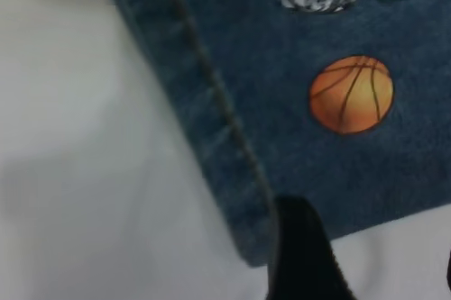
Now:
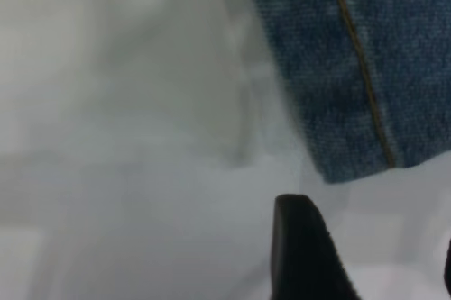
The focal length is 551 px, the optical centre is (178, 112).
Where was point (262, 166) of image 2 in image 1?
[212, 257]
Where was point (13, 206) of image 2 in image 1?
[35, 295]
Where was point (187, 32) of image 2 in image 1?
[154, 167]
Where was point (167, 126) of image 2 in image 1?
[143, 231]
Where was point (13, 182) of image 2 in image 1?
[35, 276]
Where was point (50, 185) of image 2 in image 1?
[61, 277]
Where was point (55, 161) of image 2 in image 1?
[65, 260]
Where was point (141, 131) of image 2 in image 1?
[125, 236]
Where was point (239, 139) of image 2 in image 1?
[194, 238]
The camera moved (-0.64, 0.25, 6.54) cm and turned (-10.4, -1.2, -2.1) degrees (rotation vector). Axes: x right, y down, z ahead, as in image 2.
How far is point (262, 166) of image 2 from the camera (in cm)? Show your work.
Same point in image 1: (212, 257)
Lens distortion: small
Corrected for the turn = (212, 257) rotated by (10.4, 1.2, 2.1) degrees = (219, 155)
Disparity in x = 219 − 262 = -43 px
Pixels from centre = 219 − 178 = 41 px
Depth = (focal length × move right − pixels from centre × move ahead) ÷ disparity = (551 × (-0.64) − 41 × 6.54) ÷ (-43) = (-352.64 − 268.14) ÷ (-43) = -620.78 ÷ (-43) = 14.4 cm
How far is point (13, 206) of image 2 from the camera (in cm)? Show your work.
Same point in image 1: (35, 295)
Lens distortion: small
Corrected for the turn = (35, 295) rotated by (10.4, 1.2, 2.1) degrees = (48, 184)
Disparity in x = 48 − 13 = 35 px
Pixels from centre = 48 − 178 = -130 px
Depth = (focal length × move right − pixels from centre × move ahead) ÷ disparity = (551 × (-0.64) − (-130) × 6.54) ÷ 35 = (-352.64 − (-850.2)) ÷ 35 = 497.56 ÷ 35 = 14.2 cm
